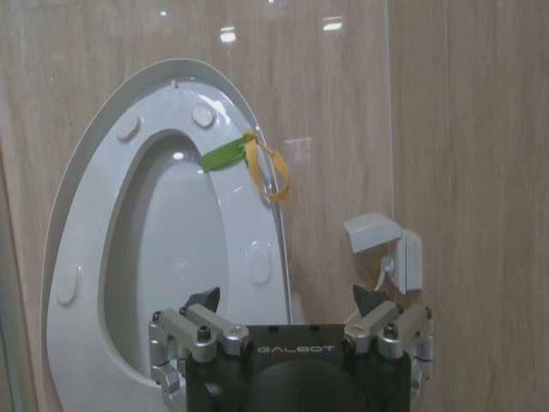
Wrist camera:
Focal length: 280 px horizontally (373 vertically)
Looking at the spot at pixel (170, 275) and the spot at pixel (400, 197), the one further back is the spot at pixel (400, 197).
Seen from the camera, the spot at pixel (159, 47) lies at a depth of 70.1 cm.
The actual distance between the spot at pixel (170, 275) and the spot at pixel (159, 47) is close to 47.1 cm.
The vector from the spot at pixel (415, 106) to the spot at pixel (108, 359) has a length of 66.1 cm.
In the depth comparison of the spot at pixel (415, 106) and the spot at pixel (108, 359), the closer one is the spot at pixel (108, 359).
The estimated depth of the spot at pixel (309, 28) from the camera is 68.6 cm.
